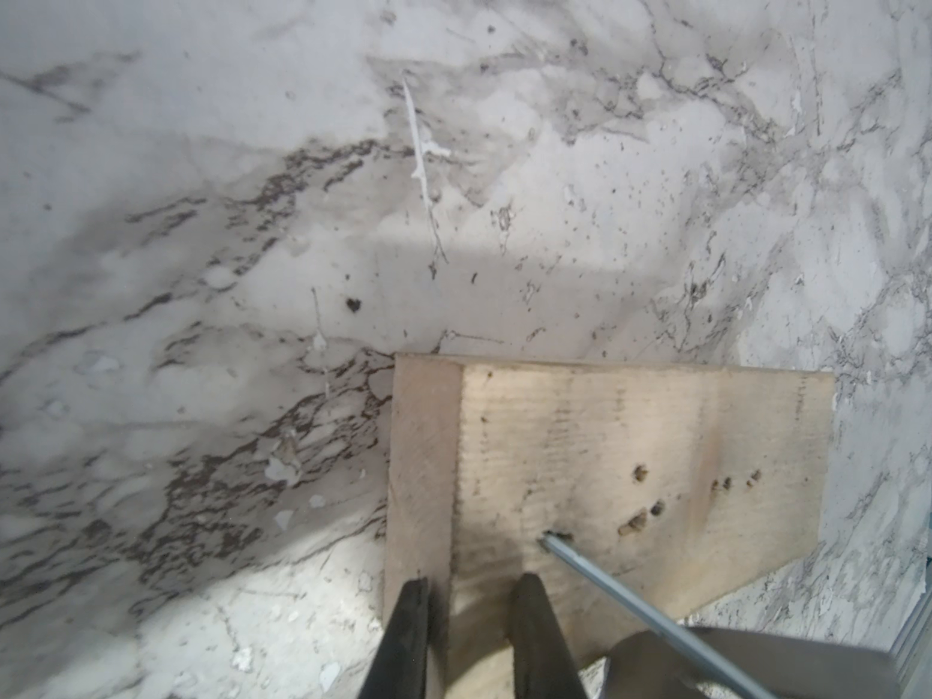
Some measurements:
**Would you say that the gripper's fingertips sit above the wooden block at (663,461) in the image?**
No.

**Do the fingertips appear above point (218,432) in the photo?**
No.

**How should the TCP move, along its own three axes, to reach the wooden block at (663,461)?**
The fingertips need to go 2.1 inches right, 0.8 inches up and 0.8 inches forward.

